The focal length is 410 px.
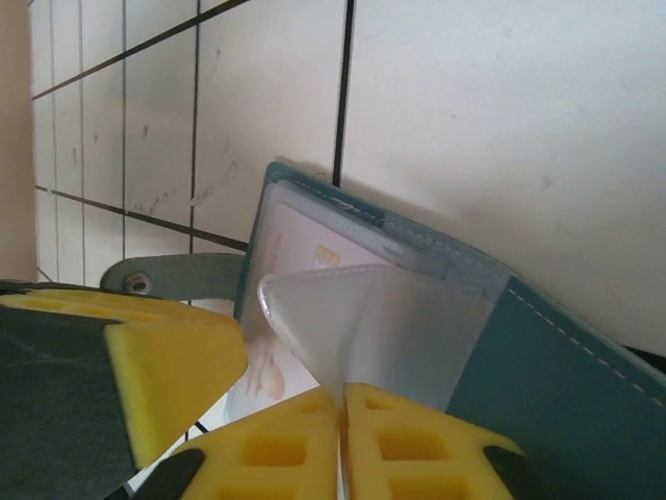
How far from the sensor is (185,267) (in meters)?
0.164

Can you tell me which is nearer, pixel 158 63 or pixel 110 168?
pixel 158 63

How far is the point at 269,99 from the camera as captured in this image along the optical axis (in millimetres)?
156

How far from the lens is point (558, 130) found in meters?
0.086

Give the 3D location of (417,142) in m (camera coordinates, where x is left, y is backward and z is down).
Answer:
(-0.023, -0.111, -0.030)

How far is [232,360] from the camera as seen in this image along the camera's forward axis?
0.119 metres

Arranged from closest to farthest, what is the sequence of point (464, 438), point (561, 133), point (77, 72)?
point (464, 438) < point (561, 133) < point (77, 72)

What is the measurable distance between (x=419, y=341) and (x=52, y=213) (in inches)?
18.47

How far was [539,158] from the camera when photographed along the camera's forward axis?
8.9 cm

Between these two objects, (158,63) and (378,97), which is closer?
(378,97)

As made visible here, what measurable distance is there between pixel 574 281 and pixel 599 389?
2.3cm

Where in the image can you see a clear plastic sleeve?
[364, 313]

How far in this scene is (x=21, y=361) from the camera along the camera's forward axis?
0.293 ft

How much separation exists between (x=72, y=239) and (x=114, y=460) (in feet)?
1.149

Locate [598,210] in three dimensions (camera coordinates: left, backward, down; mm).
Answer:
(-53, -82, -9)

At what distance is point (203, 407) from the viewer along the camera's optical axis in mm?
109

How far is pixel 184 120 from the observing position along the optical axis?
206 millimetres

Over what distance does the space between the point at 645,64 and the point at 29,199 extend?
2.094 ft
